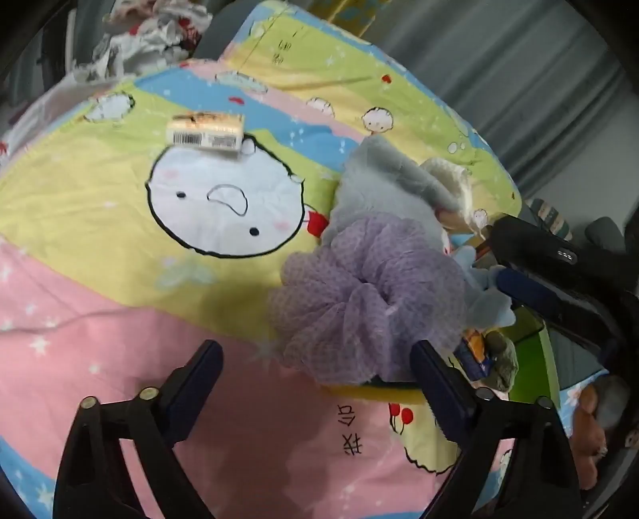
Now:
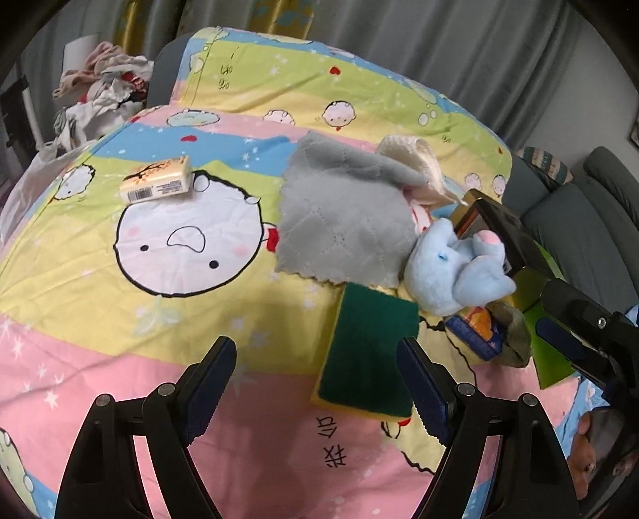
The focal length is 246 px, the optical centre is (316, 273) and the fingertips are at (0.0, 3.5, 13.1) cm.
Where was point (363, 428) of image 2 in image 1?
[377, 421]
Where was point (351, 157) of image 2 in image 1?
[406, 168]
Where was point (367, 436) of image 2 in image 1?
[379, 428]
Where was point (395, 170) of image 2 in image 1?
[438, 191]
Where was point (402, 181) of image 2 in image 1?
[438, 202]
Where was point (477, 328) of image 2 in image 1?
[473, 349]
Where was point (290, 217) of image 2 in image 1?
[344, 206]
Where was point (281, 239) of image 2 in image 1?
[332, 224]
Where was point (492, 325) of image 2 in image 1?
[485, 350]
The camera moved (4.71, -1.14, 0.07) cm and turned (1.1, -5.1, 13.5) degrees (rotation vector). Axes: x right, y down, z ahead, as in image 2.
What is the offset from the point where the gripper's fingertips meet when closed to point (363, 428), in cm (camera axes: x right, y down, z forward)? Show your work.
Match in image 1: (377, 421)
Lens distortion: too large to triangulate
Depth by eye ~ 14.1 cm
Right of the camera ~ 3.2 cm
Down from the camera ~ 10.6 cm
From the fingertips = (right, down, depth) - fingertips = (3.2, 10.6, 14.1) - (0.0, 3.5, 13.1) = (3.2, 7.1, 1.0) cm
Is that point where the fingertips would close? no
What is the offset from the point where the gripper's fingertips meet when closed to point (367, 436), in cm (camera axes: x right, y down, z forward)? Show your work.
Match in image 1: (379, 428)
Lens distortion: too large to triangulate
Depth by eye ~ 13.7 cm
Right of the camera ~ 3.4 cm
Down from the camera ~ 10.9 cm
From the fingertips = (right, down, depth) - fingertips = (3.4, 10.9, 13.7) - (0.0, 3.5, 13.1) = (3.4, 7.4, 0.6) cm
Is that point where the fingertips would close? no
